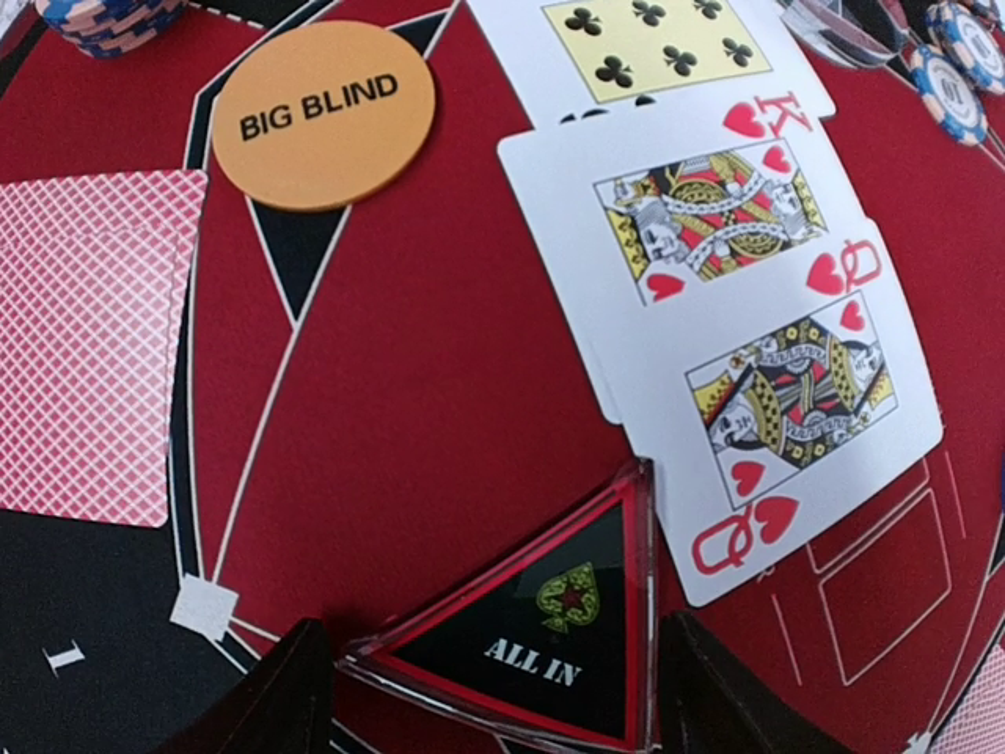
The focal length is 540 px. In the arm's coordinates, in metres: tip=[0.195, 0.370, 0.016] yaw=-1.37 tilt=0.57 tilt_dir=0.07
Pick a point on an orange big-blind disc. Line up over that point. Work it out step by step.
Orange big-blind disc: at (325, 110)
Spot straight below the gripper: (495, 647)
Gap right in the picture ≈ -0.034 m
Gap up in the picture ≈ 0.107 m
Picture right, in the arm's axes = (cos(yaw), sin(yaw)) = (cos(-1.37), sin(-1.37)) = (0.199, -0.980)
Picture up, in the arm's axes = (-sin(yaw), cos(yaw)) = (0.980, 0.199)
Move = gap right × picture right + gap up × picture up = -0.034 × (0.199, -0.980) + 0.107 × (0.980, 0.199) = (0.098, 0.055) m
Goal = tip + move = (0.195, 0.370) + (0.098, 0.055) = (0.293, 0.425) m
Distance to move = √(0.098² + 0.055²) = 0.112 m
Lined up before the move (within 0.02 m)? 0.112 ≥ 0.02, so no
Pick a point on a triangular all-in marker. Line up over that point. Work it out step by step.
Triangular all-in marker: at (539, 652)
Spot straight below the gripper: (495, 647)
Gap right in the picture ≈ 0.008 m
Gap up in the picture ≈ -0.001 m
Picture right, in the arm's axes = (cos(yaw), sin(yaw)) = (cos(-1.37), sin(-1.37)) = (0.199, -0.980)
Picture up, in the arm's axes = (-sin(yaw), cos(yaw)) = (0.980, 0.199)
Move = gap right × picture right + gap up × picture up = 0.008 × (0.199, -0.980) + (-0.001) × (0.980, 0.199) = (0.001, -0.008) m
Goal = tip + move = (0.195, 0.370) + (0.001, -0.008) = (0.196, 0.362) m
Distance to move = √(0.001² + (-0.008)²) = 0.008 m
Lined up before the move (within 0.02 m)? 0.008 < 0.02, so yes
